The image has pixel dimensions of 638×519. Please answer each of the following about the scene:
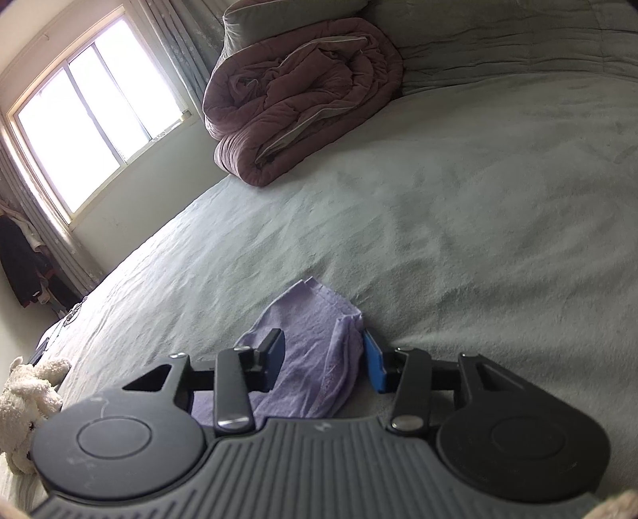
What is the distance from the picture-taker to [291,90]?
0.58 metres

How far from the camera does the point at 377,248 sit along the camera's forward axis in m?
0.21

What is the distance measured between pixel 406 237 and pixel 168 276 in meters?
0.42

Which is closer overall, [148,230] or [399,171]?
[399,171]

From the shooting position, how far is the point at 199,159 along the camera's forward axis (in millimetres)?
1972

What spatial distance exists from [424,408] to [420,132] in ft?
1.25

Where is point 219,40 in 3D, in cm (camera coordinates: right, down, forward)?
(-74.0, -164.4, 162.5)

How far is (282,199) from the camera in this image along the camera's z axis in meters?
0.44

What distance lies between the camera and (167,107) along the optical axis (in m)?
1.89

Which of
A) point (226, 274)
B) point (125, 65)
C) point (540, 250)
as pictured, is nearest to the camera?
point (540, 250)

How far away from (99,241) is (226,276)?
7.558 ft

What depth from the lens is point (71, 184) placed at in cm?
175.9

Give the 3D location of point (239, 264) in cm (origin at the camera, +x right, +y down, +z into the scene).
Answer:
(-9.2, -0.1, 32.7)

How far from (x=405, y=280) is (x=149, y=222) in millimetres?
2311

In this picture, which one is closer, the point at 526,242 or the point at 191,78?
the point at 526,242

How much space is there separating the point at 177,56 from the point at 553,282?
2.33m

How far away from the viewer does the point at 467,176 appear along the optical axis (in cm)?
22.0

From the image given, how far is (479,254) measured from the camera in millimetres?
155

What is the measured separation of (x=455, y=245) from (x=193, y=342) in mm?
232

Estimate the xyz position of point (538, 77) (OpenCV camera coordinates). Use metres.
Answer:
(0.315, -0.271, 0.275)

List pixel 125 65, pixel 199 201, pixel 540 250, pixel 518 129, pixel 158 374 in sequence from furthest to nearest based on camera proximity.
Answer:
1. pixel 125 65
2. pixel 199 201
3. pixel 518 129
4. pixel 540 250
5. pixel 158 374

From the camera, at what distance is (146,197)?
1941mm
